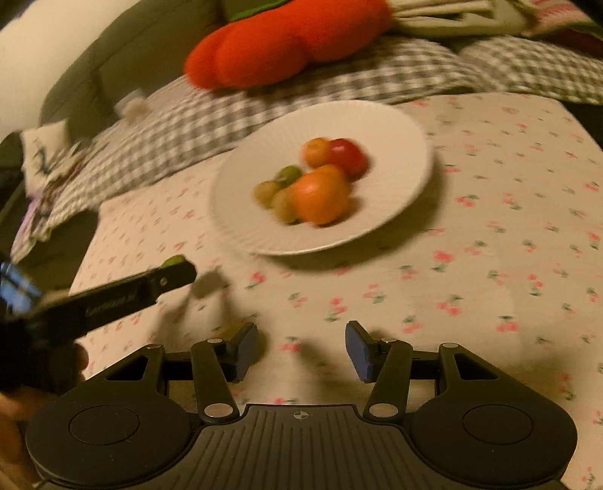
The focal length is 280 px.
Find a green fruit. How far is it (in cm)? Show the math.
Location: (264, 191)
Endpoints: (260, 204), (271, 180)
Apparent size = sqrt((271 - 260)^2 + (204 - 180)^2) = 26 px
True size ≈ 2.3 cm
Depth = focal length * true size / apparent size = 280 * 2.3 / 26 = 24.8 cm
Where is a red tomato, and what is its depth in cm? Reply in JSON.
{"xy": [346, 155], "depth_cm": 23.3}
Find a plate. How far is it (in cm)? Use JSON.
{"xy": [396, 147], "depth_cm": 23.1}
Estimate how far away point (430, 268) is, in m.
0.187
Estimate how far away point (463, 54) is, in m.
0.339
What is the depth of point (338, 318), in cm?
19.3
